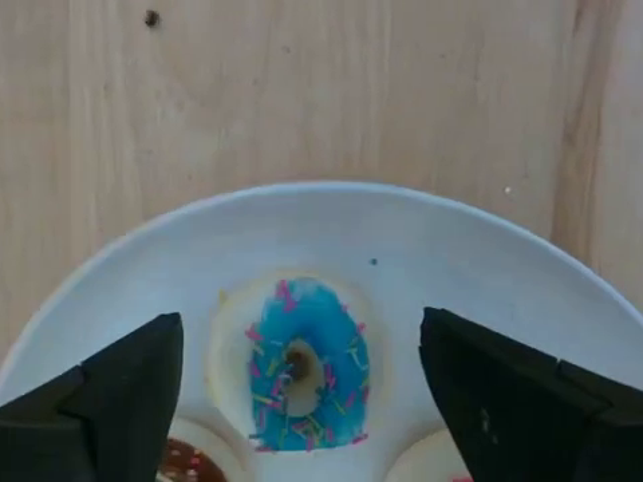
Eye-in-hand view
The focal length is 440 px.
To be level with the white plate near [469, 255], the gripper must still advance 0.3 in.
Compared with the jaws, the white plate near [469, 255] is off to the right.
